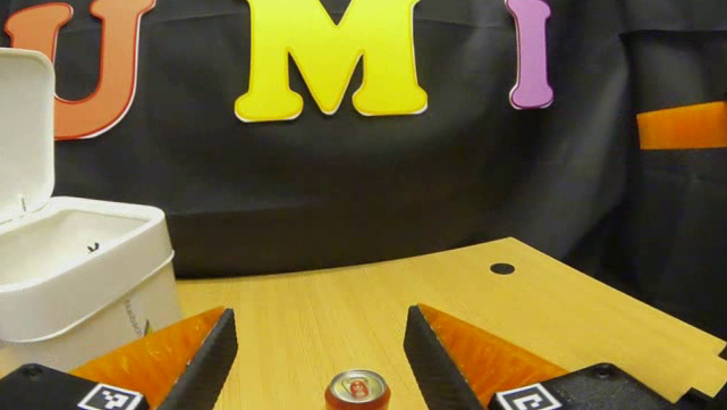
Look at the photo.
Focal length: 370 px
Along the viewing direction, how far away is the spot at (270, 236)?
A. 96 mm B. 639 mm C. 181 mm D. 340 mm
B. 639 mm

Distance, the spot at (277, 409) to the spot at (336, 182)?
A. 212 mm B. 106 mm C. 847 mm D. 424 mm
D. 424 mm

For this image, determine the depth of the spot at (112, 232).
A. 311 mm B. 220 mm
A. 311 mm

